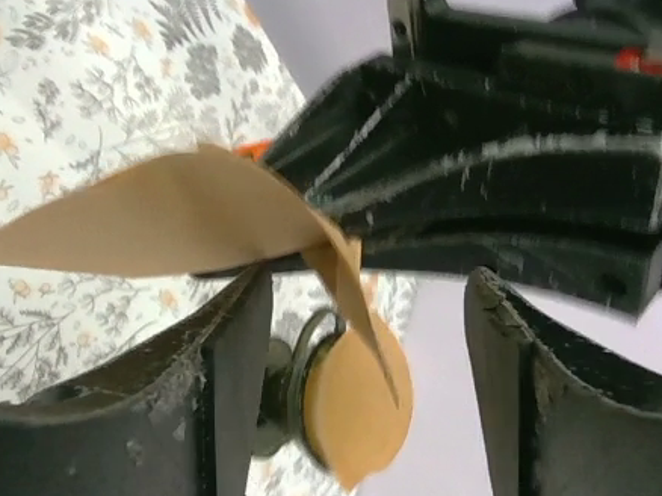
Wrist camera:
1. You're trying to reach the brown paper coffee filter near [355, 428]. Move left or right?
Left
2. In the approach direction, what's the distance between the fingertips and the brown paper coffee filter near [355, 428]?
Approximately 6.1 cm
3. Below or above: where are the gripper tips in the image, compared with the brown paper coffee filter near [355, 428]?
Above
